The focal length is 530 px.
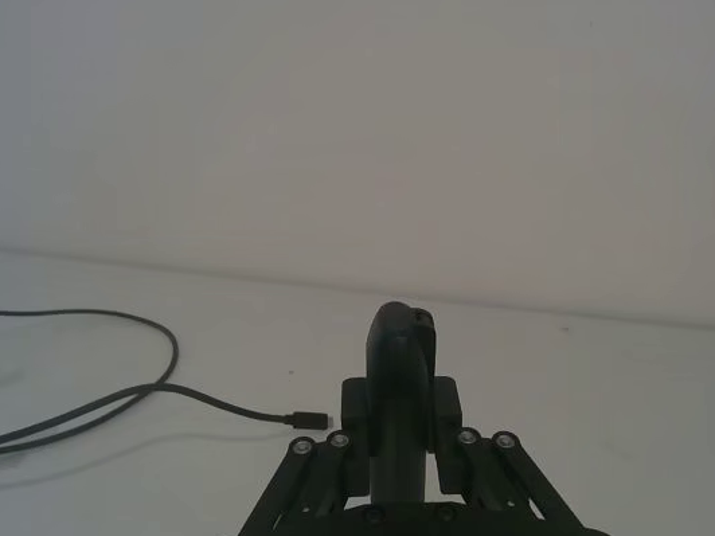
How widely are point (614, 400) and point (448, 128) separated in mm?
311

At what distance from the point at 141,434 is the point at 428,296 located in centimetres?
35.0

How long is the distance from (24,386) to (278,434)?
0.24 m

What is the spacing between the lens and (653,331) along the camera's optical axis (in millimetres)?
563

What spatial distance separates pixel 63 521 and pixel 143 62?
0.46 m

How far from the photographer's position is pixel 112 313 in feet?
1.92

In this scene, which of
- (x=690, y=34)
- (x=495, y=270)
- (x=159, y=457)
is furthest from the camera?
(x=495, y=270)

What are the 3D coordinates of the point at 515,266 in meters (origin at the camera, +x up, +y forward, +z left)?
(0.001, 0.599, -0.181)

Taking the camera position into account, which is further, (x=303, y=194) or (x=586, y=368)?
(x=303, y=194)

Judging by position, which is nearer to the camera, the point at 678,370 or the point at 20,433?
the point at 20,433

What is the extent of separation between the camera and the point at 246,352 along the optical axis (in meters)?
0.52

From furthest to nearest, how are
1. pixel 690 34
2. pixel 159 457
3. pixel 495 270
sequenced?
pixel 495 270 > pixel 690 34 > pixel 159 457

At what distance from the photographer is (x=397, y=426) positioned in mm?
152

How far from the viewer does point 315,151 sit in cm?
59.3

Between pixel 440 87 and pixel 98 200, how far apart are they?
450mm

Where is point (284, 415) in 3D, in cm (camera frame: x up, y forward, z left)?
(-12.2, 43.3, 6.0)

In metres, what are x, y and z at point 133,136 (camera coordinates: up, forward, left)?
(0.155, 0.633, 0.263)

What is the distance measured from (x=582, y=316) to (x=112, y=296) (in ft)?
1.78

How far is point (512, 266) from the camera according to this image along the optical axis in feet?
1.97

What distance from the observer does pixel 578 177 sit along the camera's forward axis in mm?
540

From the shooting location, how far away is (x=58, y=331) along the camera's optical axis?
551 mm

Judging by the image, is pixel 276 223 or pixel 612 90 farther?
pixel 276 223

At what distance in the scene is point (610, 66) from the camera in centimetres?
48.8
